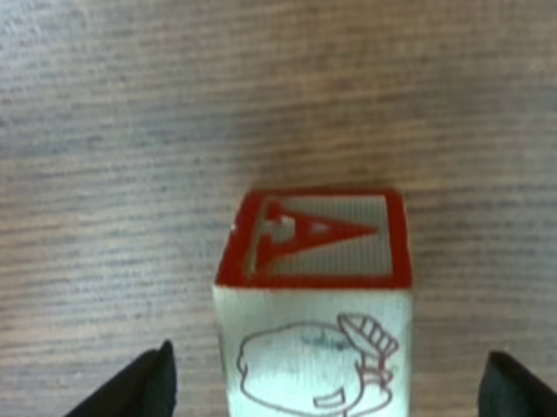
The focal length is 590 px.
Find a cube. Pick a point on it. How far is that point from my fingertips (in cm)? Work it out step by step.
Where the fingertips would meet: pixel (326, 379), depth: about 9.5 cm
Cube: pixel (310, 292), depth: about 8.1 cm
Ahead = object depth - fingertip depth = 8.1 - 9.5 = -1.4 cm
Right of the fingertips: about -0.2 cm
Down from the fingertips: about -1.7 cm
Straight-line distance = sqrt(ahead^2 + right^2 + down^2) = sqrt((-1.4)^2 + (-0.2)^2 + (-1.7)^2) = 2.2 cm
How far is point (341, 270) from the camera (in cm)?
8.4
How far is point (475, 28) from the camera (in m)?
0.098
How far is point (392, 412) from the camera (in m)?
0.090
